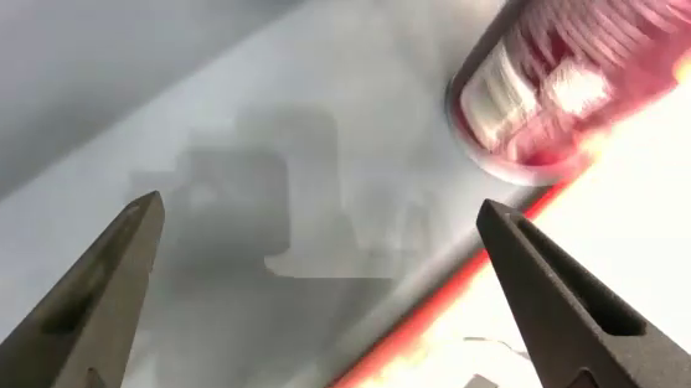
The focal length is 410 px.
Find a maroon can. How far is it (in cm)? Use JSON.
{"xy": [571, 62], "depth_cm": 12.1}
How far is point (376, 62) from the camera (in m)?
0.20
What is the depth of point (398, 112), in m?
0.19
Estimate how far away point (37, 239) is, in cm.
17.2
